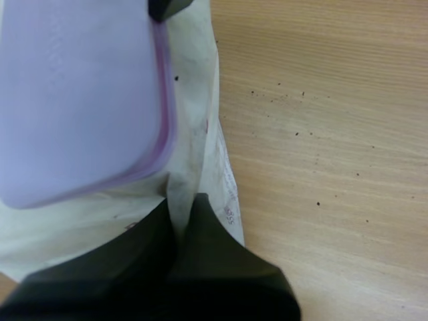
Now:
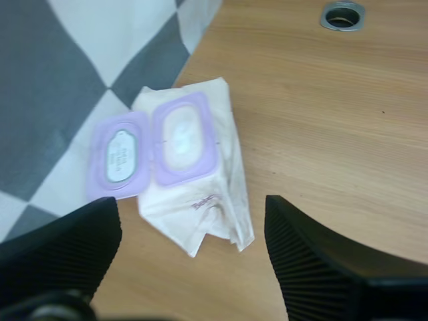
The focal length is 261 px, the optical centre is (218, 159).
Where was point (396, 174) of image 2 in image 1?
out of view
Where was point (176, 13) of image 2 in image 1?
out of view
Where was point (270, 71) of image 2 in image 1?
out of view
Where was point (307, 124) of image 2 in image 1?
[367, 31]
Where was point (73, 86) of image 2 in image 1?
out of view
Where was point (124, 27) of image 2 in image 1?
out of view
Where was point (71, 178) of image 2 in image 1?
out of view
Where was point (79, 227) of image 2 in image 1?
on the gripper
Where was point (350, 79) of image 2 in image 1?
out of view
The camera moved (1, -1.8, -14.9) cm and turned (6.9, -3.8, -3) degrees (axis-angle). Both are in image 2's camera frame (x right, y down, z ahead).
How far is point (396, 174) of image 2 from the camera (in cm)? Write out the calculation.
In image 1: out of view, so can't triangulate
Depth ≈ 29.8 cm
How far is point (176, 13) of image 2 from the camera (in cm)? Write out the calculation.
In image 1: out of view, so can't triangulate
Depth ≈ 40.5 cm
